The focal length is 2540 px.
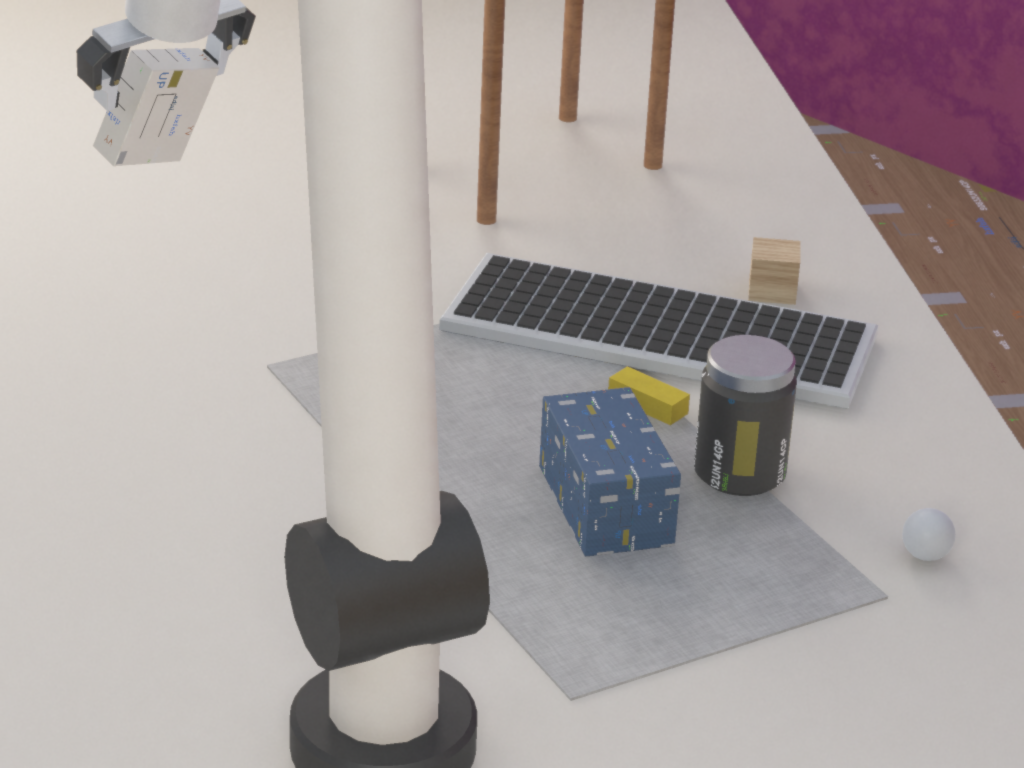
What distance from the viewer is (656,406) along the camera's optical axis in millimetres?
2069

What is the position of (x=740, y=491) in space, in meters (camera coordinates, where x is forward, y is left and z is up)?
(1.973, -0.178, -0.084)

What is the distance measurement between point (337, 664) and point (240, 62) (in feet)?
3.920

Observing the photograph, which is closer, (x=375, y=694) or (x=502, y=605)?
(x=375, y=694)

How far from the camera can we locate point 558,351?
7.077ft

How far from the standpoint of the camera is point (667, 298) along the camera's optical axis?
2.216 metres

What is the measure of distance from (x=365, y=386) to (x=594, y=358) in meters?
0.634

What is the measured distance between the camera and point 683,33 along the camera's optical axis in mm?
2773

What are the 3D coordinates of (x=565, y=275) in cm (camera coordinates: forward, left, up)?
(224.5, -4.7, 9.6)

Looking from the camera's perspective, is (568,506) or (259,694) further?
(568,506)

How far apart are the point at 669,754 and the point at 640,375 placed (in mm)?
464

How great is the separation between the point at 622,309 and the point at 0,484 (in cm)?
56.3

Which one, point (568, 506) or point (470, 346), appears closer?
point (568, 506)

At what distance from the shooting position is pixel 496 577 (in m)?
1.875

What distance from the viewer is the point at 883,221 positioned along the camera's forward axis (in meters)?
4.458

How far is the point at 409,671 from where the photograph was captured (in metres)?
1.627

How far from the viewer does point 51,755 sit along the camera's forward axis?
168.4 cm
